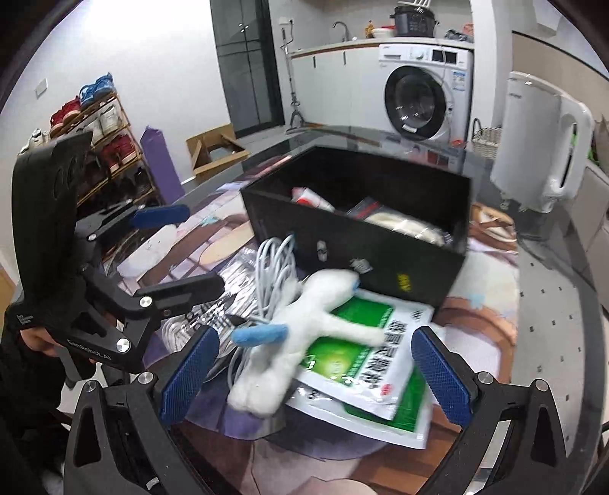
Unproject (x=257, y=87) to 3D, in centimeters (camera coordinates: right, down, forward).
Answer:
(-57.6, -176.0, 178.9)

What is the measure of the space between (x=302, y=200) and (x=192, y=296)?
0.138m

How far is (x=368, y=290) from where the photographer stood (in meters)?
0.174

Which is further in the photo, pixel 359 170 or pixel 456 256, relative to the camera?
pixel 359 170

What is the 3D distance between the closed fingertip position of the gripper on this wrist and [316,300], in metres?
0.020

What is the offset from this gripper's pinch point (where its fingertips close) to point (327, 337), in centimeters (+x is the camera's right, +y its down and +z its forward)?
(0.6, 0.7, 0.3)

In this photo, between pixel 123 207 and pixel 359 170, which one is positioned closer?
pixel 123 207

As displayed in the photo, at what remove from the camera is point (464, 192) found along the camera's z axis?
0.184 m

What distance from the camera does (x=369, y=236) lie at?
142 millimetres

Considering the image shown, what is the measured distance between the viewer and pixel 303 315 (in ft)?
0.433

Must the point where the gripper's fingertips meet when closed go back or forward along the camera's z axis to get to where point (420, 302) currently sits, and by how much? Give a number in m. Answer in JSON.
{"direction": "forward", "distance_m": 0.021}

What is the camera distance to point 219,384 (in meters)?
0.144

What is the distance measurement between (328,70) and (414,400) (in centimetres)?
222.6

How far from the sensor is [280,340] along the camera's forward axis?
116 mm

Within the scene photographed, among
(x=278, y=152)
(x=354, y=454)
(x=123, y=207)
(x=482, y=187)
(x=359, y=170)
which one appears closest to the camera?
(x=354, y=454)

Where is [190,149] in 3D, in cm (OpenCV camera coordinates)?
(-82.8, -75.7, 125.0)

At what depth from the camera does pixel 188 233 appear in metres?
0.283

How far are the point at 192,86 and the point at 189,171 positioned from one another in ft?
2.002

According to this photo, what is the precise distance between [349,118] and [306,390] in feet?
6.780

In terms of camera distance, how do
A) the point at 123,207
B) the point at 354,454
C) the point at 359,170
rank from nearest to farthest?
the point at 354,454, the point at 123,207, the point at 359,170

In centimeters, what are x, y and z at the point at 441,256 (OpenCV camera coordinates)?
(7.1, -0.4, 11.9)

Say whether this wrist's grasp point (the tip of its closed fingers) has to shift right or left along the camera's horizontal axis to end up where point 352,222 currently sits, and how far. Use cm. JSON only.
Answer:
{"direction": "right", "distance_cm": 2.2}

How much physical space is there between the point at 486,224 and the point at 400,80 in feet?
4.360

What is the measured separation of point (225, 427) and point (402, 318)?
0.461 feet

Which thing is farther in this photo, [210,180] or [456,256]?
[210,180]

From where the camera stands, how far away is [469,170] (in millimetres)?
361

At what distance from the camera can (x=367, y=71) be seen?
4.031ft
